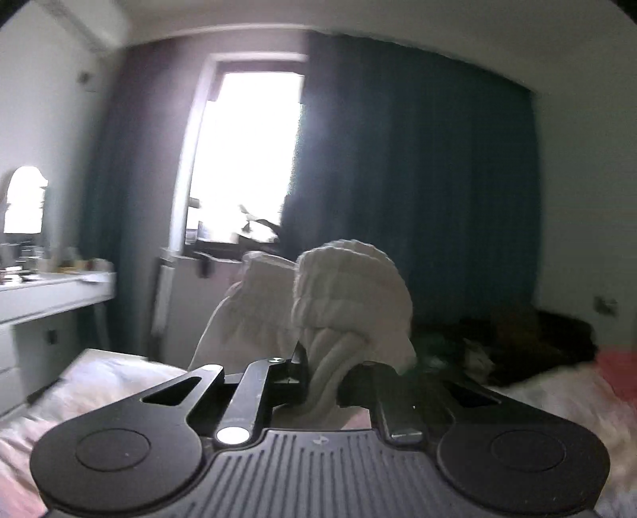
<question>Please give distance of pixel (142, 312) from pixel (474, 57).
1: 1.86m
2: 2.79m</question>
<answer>2</answer>
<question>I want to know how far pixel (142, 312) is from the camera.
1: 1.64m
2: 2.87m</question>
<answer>1</answer>
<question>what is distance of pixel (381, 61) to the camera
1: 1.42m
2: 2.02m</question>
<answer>1</answer>
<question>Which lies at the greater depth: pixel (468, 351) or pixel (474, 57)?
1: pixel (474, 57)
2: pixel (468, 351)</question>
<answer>1</answer>
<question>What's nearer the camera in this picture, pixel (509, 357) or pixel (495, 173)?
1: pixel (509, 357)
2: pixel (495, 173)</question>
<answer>1</answer>
